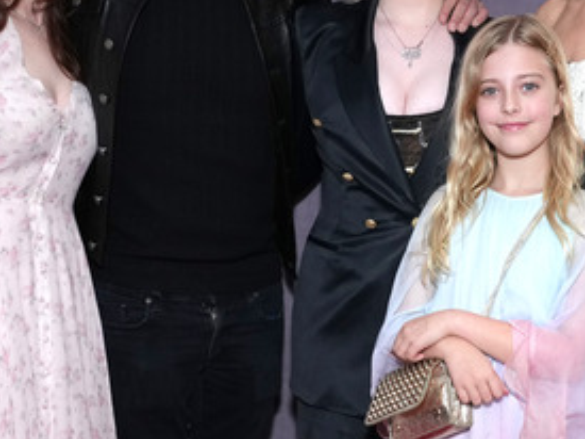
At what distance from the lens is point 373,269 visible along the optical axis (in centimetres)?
219

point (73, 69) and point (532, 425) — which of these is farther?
point (73, 69)

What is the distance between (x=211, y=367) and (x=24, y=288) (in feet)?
1.59

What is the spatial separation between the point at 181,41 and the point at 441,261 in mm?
763

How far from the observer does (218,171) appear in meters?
2.32

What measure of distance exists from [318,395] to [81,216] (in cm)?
62

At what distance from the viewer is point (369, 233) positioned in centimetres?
219

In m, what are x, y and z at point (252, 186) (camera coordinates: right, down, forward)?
(-0.09, -0.07, 2.36)

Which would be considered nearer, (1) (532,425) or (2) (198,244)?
(1) (532,425)

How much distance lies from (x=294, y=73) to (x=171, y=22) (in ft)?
0.94

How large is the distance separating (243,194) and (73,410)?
568 millimetres

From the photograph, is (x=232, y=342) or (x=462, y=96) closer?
(x=462, y=96)

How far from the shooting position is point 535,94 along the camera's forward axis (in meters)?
1.91

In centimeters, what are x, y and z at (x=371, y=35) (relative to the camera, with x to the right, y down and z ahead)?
(16, -38, 225)

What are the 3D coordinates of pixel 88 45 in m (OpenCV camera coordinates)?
(-0.42, -0.36, 2.26)

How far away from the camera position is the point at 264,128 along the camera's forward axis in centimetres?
236

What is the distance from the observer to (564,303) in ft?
6.15

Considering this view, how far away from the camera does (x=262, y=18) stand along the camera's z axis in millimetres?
2345

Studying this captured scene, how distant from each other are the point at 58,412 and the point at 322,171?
78 centimetres

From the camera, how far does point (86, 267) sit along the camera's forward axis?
2226 mm

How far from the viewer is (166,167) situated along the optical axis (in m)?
2.31
